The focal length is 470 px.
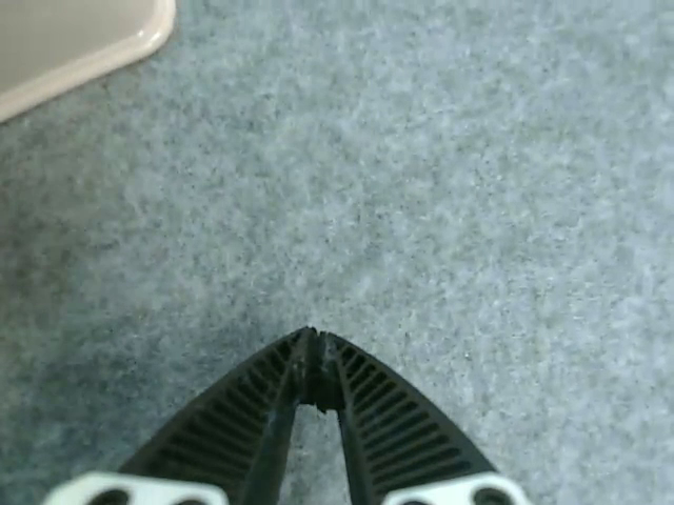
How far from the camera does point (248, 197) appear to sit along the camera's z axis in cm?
14.7

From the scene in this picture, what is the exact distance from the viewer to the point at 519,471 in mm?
132

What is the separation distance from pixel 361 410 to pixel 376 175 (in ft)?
0.251

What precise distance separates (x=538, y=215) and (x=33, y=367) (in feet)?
0.515

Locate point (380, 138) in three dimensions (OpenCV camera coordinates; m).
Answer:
(0.010, -0.036, 0.150)

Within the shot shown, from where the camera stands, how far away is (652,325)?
0.454 feet

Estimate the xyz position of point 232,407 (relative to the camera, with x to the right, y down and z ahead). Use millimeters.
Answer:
(-23, 30, 94)

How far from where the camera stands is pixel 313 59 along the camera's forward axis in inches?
6.10

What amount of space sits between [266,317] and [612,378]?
0.101 m

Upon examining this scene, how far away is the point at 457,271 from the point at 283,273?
52 mm

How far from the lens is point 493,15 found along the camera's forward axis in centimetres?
15.6

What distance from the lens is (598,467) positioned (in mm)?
132

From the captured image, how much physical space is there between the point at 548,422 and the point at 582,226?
0.058m

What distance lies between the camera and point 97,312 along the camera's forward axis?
5.59 inches

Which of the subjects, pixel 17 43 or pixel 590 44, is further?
pixel 590 44

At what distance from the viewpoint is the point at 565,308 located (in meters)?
0.140

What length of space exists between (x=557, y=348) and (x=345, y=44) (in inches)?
4.53

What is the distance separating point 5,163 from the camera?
152 mm

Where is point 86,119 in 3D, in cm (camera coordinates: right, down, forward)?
(-8.4, -4.3, 15.4)
